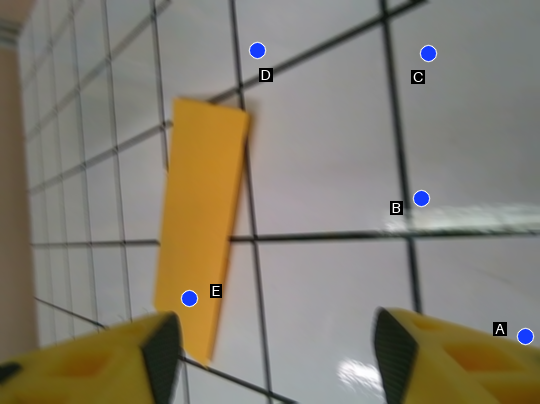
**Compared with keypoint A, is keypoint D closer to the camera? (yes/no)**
no

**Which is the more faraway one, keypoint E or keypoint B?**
keypoint E

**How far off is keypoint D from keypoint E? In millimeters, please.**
about 191 mm

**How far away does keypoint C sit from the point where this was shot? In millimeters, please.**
about 139 mm

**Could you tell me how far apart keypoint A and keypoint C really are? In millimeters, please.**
about 117 mm

